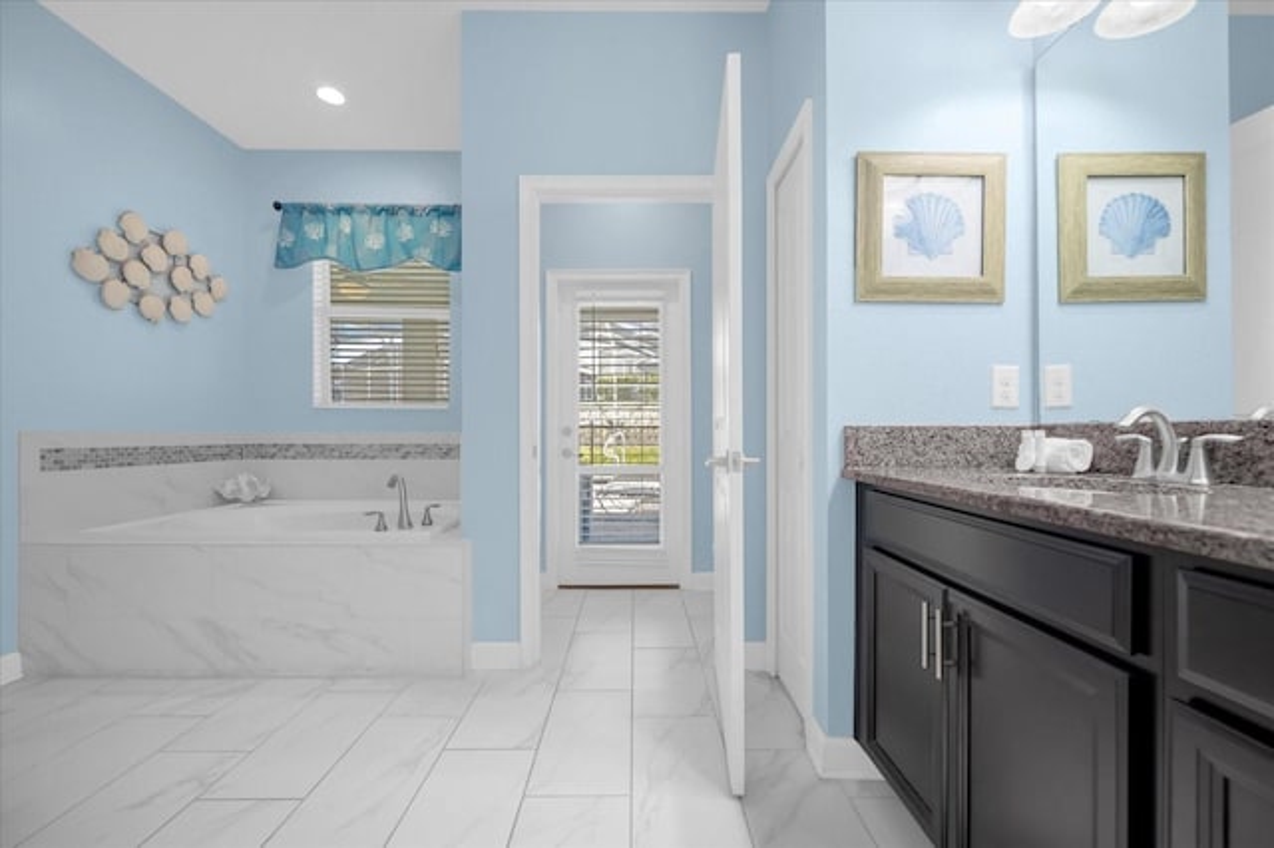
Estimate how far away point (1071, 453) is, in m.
1.617
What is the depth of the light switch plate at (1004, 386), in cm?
183.5
